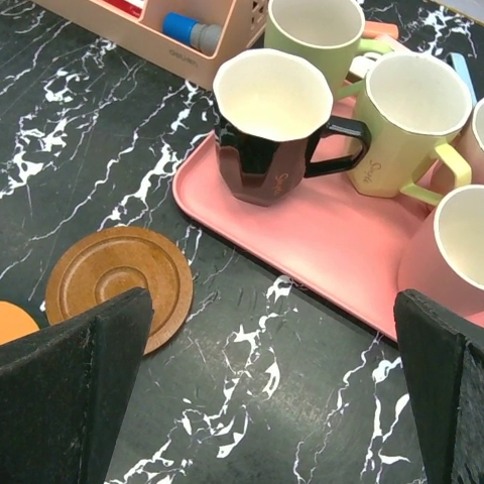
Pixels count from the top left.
Question: fingertips—the pink tray located at (319, 243) distance? Round it.
Answer: The straight-line distance between the gripper tips and the pink tray located at (319, 243) is 24 cm.

